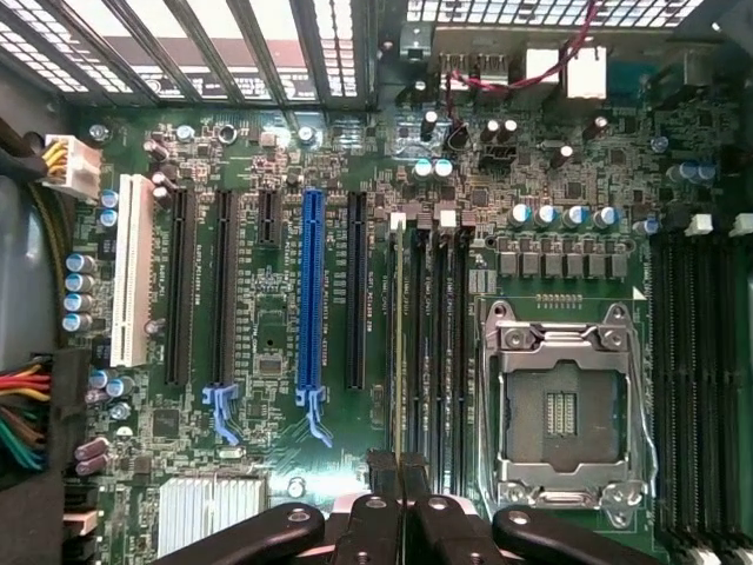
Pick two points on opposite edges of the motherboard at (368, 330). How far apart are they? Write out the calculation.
True size ≈ 27.5 cm
Opposite edges: (72, 335), (655, 326)
Size in pixels = √((655 - 72)² + (335 - 326)²) = 583 px
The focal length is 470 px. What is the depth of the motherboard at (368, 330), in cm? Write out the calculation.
Distance from the camera = focal length · true size / size in pixels = 470 · 27.5 / 583 = 22.2 cm
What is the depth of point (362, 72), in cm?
19.1
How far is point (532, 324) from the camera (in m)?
0.215
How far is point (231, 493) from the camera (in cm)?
20.5
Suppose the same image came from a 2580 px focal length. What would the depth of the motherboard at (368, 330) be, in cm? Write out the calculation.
Distance from the camera = focal length · true size / size in pixels = 2580 · 27.5 / 583 = 121.7 cm
